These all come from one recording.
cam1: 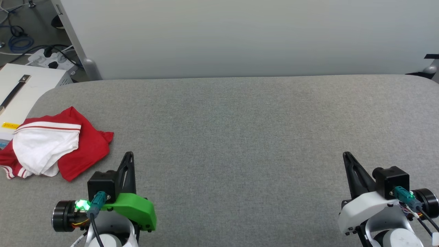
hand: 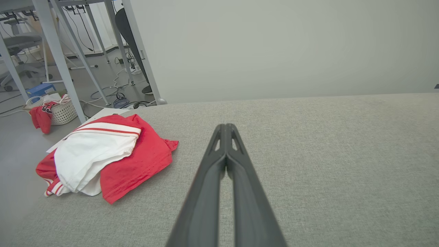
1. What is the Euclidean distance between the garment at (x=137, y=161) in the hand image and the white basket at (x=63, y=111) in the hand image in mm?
1233
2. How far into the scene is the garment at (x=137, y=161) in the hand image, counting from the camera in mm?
258
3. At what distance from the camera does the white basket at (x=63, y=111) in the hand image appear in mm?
1078
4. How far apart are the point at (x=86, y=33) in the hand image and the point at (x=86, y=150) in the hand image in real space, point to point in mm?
3060
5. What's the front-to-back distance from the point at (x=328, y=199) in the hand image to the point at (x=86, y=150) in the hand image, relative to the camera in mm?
58
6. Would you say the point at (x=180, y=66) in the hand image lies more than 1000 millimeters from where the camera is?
No.
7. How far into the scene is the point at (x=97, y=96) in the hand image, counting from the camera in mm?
1437
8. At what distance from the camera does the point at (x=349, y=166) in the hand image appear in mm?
255
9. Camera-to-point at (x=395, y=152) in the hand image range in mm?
266
